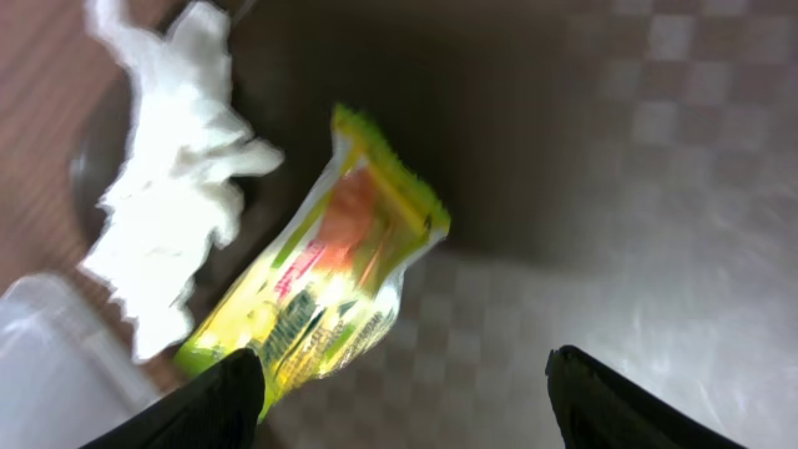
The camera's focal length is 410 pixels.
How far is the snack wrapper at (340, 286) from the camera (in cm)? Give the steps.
Real size ~ 5.7 cm
Edge pixels: (271, 242), (394, 321)
Size in pixels = sqrt((394 - 271)**2 + (321 - 242)**2) = 146 px
Distance from the camera = focal length * real size / size in pixels = 410 * 5.7 / 146 = 16.0 cm
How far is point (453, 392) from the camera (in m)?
0.162
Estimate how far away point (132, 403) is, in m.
0.209
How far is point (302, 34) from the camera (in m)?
0.155
